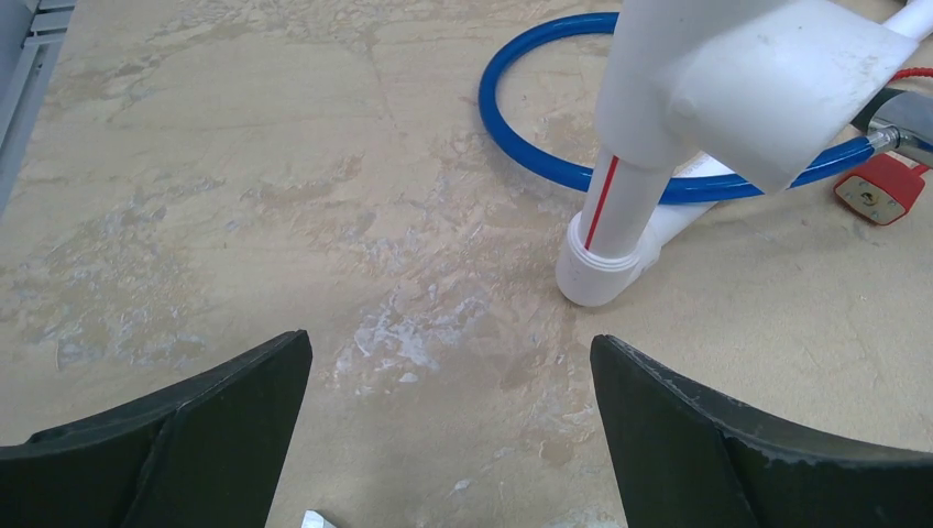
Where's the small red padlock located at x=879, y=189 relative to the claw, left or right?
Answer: right
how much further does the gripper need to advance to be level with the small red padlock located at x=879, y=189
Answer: 0.114 m
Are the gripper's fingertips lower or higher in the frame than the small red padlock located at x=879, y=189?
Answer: lower
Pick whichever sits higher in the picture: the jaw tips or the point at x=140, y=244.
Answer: the point at x=140, y=244
